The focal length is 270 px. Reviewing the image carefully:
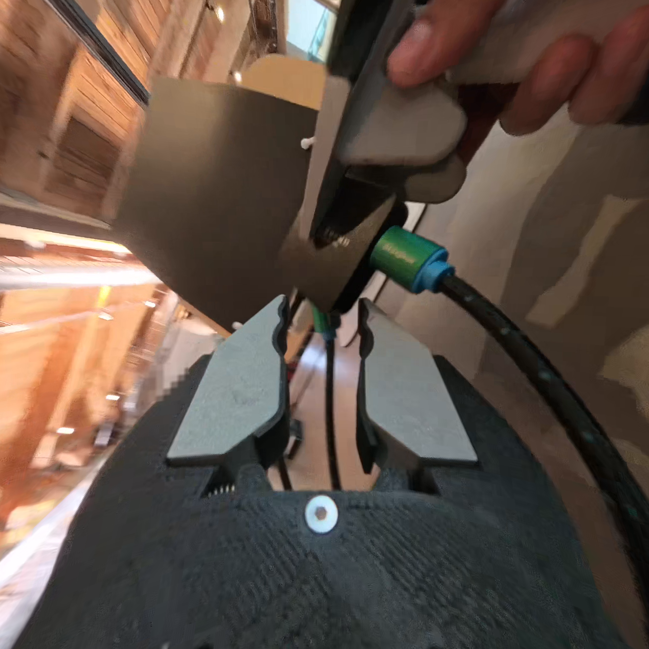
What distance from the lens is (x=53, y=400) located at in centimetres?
384.4

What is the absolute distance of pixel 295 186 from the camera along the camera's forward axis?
1.037ft

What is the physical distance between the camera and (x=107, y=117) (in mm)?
3069

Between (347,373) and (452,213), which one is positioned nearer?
(452,213)

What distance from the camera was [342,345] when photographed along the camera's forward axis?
40.3cm

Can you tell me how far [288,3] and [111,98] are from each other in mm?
4080

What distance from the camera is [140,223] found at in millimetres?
466

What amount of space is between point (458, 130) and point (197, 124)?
43.3 centimetres

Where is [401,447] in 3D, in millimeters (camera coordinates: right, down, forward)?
(18, 30, 65)

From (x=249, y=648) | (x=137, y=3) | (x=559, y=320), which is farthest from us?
(x=137, y=3)

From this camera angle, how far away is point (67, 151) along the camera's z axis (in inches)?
110.16

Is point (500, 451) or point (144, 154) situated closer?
point (500, 451)

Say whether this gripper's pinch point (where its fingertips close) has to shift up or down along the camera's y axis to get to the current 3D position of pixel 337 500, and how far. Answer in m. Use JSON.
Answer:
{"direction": "down", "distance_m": 0.048}

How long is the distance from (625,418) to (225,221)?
1.306 ft

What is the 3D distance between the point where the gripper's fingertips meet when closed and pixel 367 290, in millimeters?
256

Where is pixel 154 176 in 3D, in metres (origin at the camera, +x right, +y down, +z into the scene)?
(-0.280, -0.244, 0.449)

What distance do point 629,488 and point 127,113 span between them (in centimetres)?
484.4

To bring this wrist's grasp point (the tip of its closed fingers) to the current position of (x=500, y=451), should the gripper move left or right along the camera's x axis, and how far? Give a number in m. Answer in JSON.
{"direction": "right", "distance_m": 0.042}

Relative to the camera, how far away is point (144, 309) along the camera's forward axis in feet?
16.29

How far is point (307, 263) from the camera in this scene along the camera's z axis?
5.54 inches

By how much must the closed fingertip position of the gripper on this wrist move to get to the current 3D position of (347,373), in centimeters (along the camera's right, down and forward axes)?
(3.0, 7.6, 18.8)

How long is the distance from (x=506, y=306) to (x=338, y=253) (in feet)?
0.32

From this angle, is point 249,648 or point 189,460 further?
point 189,460

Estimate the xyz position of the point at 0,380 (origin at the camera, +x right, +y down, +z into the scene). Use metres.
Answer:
(-3.796, 0.652, 3.193)

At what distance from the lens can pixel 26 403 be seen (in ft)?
12.30

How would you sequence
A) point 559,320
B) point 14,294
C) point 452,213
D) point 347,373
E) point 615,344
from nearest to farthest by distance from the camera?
point 615,344 < point 559,320 < point 452,213 < point 347,373 < point 14,294

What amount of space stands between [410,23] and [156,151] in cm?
49.3
